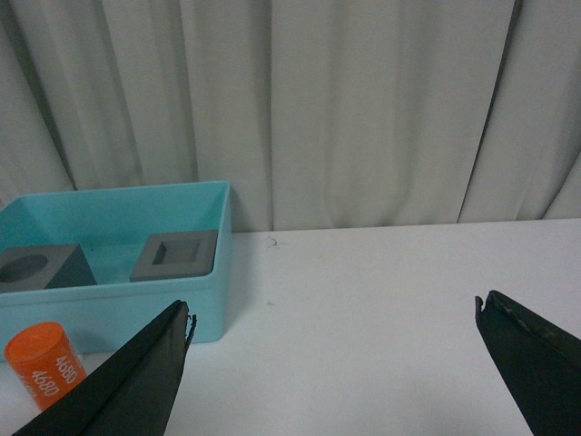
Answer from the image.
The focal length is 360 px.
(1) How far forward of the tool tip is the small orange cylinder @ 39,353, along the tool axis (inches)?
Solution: ~5.4in
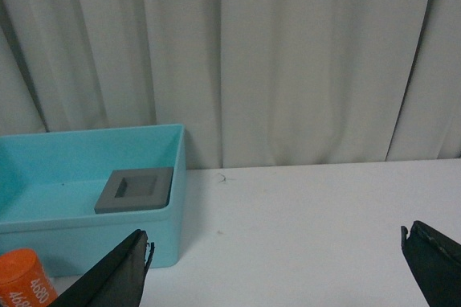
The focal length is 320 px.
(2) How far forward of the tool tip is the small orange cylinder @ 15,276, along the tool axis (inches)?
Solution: ~5.4in
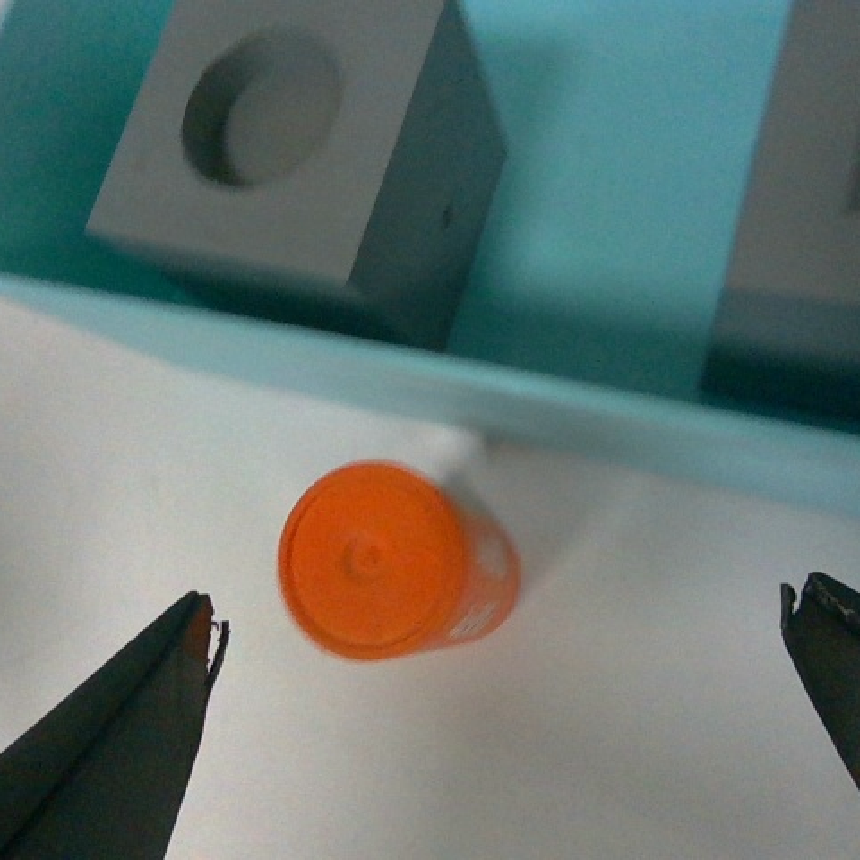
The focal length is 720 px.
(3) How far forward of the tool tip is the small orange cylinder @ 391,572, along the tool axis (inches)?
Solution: ~2.0in
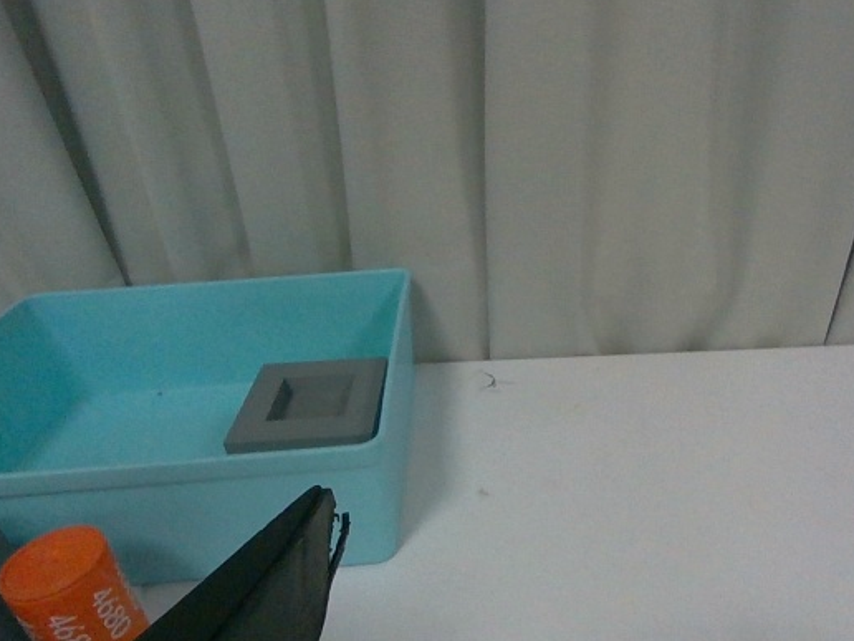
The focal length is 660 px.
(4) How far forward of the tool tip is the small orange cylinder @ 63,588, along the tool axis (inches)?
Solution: ~5.3in
